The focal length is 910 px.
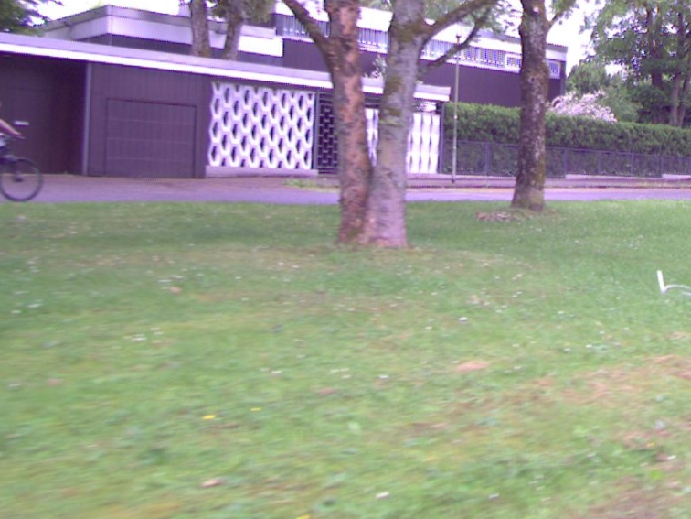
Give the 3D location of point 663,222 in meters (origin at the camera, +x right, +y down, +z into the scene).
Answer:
(5.11, -0.52, 14.09)

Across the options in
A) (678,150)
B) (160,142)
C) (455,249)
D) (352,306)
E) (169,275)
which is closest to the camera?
(352,306)

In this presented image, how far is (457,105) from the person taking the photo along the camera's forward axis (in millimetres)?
31658

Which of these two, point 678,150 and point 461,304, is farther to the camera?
point 678,150

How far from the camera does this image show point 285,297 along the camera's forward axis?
23.3ft

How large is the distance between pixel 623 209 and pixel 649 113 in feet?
94.9

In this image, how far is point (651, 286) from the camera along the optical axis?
801 cm

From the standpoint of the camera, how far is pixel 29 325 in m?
6.33

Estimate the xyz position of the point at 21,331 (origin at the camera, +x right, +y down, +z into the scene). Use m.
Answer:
(-1.91, 0.40, 6.14)

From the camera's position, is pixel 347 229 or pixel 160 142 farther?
pixel 160 142

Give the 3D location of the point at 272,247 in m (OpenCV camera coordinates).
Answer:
(-0.71, -0.13, 9.78)

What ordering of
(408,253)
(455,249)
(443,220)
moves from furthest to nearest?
(443,220) > (455,249) > (408,253)

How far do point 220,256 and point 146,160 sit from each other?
59.3 feet

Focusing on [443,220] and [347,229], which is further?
[443,220]

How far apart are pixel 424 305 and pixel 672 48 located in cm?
4000

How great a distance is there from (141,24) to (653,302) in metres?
27.3

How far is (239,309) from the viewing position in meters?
6.73

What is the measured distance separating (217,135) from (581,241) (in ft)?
56.7

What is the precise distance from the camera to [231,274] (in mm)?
8222

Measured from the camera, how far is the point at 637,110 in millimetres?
43389

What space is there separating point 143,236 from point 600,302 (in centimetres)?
560

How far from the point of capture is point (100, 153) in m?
25.8

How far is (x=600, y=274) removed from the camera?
9.08 meters
